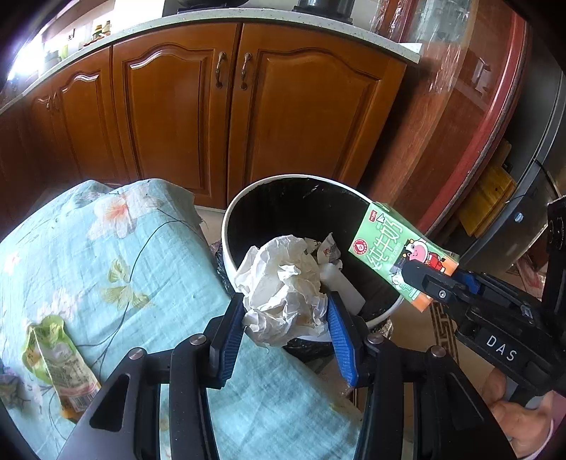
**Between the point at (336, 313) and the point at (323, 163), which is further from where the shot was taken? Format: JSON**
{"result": "point at (323, 163)"}

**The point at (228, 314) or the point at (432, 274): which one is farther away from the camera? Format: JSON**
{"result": "point at (432, 274)"}

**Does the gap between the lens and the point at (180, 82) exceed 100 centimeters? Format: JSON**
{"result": false}

